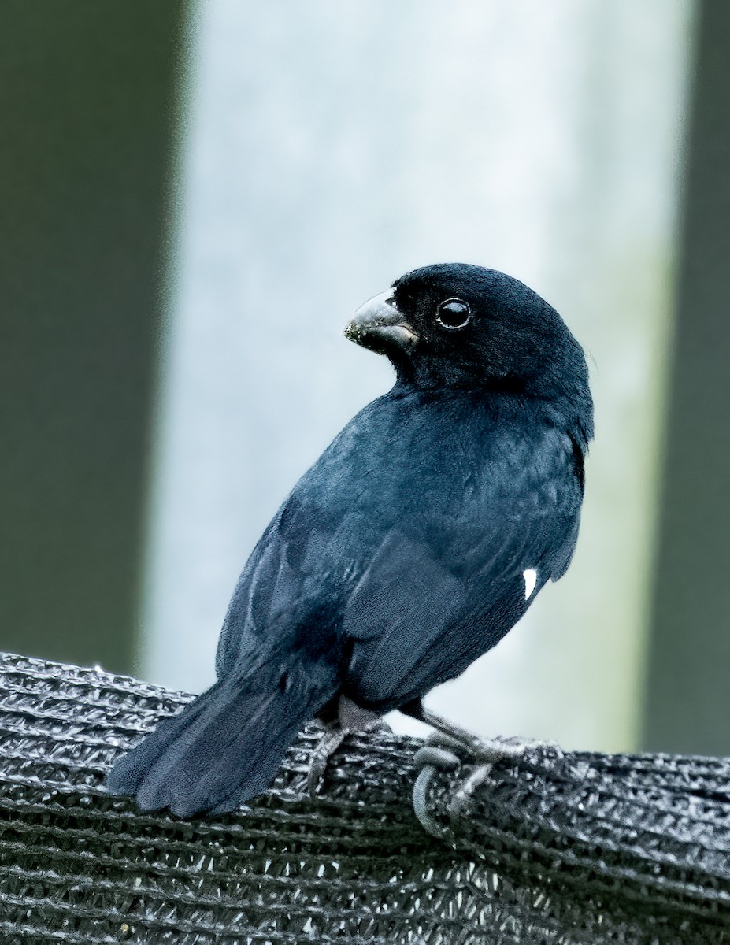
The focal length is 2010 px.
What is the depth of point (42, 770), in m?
0.288
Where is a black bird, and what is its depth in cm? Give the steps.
Location: (394, 535)
Opposite edges: (187, 816), (557, 313)
Span in the image = sqrt((557 - 187)**2 + (816 - 313)**2) = 624 px
Physical span ~ 10.3 cm
Depth = focal length * physical span / span in the image = 2010 * 10.3 / 624 = 33.2 cm
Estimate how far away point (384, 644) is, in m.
0.313
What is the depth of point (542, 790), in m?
0.278
